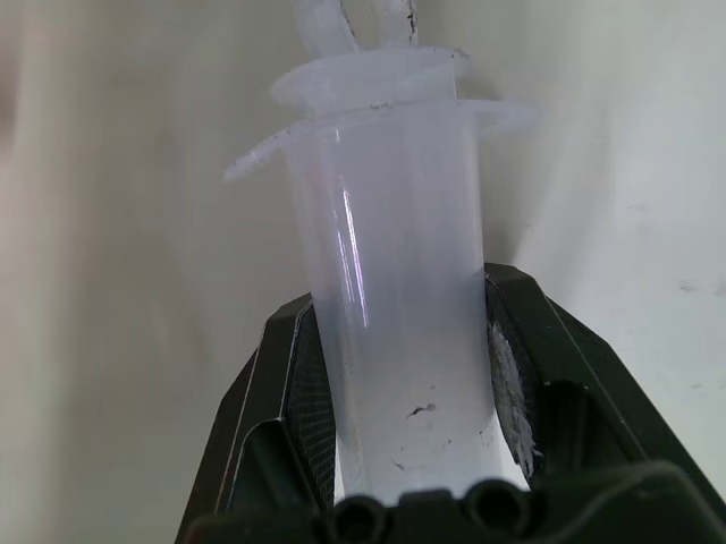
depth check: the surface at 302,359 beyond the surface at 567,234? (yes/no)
no
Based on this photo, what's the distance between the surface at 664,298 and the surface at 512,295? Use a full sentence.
The surface at 664,298 and the surface at 512,295 are 4.9cm apart.
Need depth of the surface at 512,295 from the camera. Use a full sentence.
The surface at 512,295 has a depth from the camera of 7.5cm.
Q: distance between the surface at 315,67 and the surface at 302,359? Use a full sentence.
A straight line from the surface at 315,67 to the surface at 302,359 would be 4.9cm long.
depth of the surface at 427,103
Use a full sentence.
The surface at 427,103 is at a depth of 7.2cm.
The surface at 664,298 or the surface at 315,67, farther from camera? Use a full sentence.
Of the surface at 664,298 and the surface at 315,67, the one sitting further away is the surface at 664,298.
